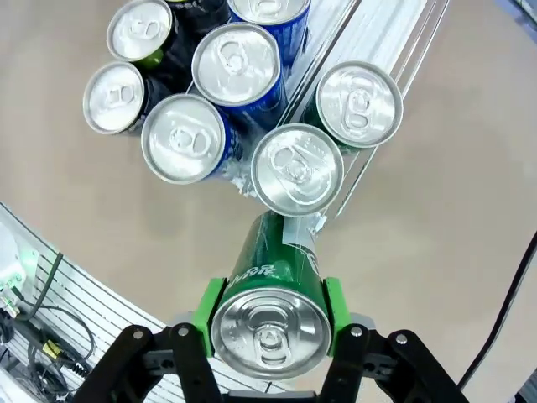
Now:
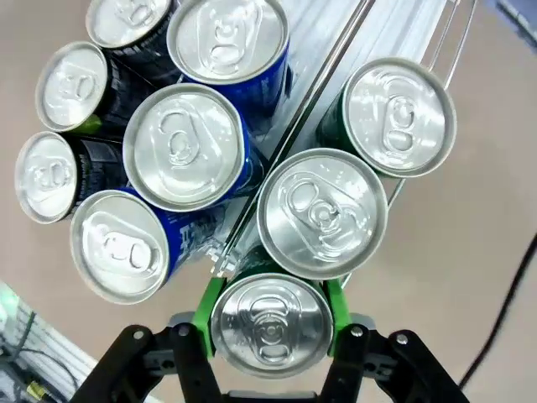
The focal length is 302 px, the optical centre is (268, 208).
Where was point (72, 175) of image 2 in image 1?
[138, 95]
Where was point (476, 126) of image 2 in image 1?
[466, 86]
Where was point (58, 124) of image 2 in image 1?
[127, 57]
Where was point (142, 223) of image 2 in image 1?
[203, 118]
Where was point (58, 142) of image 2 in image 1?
[128, 69]
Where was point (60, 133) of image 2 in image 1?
[130, 62]
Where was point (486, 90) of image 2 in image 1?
[475, 56]
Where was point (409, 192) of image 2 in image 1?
[407, 137]
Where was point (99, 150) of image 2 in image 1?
[156, 81]
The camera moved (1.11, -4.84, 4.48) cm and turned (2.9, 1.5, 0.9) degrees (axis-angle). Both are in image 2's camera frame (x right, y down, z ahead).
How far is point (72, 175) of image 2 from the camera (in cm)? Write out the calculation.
Match in image 1: (138, 95)
Lens distortion: too large to triangulate
Estimated depth ≈ 13.4 cm
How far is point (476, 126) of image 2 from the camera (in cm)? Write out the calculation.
Match in image 1: (466, 86)
Lens distortion: too large to triangulate
Estimated depth ≈ 24.2 cm
